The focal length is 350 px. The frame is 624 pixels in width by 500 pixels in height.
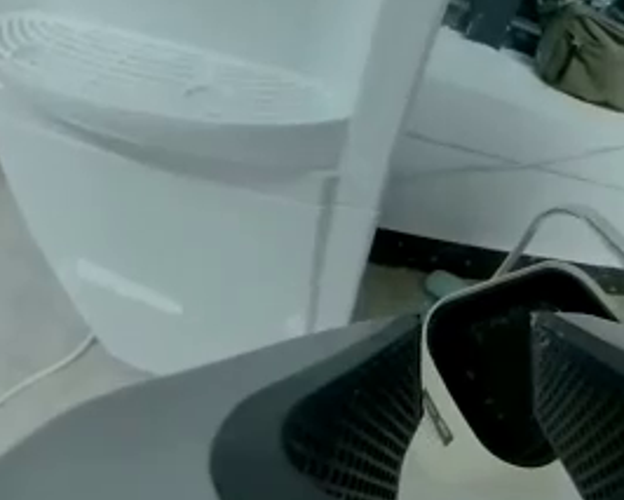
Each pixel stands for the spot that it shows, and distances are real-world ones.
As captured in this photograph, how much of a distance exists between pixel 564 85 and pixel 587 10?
13.8 centimetres

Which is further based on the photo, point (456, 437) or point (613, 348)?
point (456, 437)

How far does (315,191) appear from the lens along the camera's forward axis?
202 mm

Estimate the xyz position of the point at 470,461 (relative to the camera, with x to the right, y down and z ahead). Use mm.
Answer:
(130, 215, 321)

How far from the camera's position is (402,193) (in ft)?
1.781

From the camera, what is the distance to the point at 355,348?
0.103 m

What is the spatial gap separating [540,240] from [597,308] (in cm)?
20.4

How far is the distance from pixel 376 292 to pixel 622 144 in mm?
495

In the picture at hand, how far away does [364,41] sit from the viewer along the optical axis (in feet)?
0.448

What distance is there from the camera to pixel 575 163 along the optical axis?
0.429 m

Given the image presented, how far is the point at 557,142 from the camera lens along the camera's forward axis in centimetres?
41.4

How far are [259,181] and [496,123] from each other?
36.9 cm

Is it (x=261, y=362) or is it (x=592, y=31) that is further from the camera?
(x=592, y=31)

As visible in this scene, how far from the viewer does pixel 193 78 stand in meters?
0.170

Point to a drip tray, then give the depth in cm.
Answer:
(158, 73), 17.0 cm

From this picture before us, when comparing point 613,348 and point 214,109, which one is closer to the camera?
point 613,348

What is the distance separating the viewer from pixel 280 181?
0.668 feet

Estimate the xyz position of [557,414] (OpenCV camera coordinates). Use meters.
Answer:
(0.067, 0.056, 0.092)
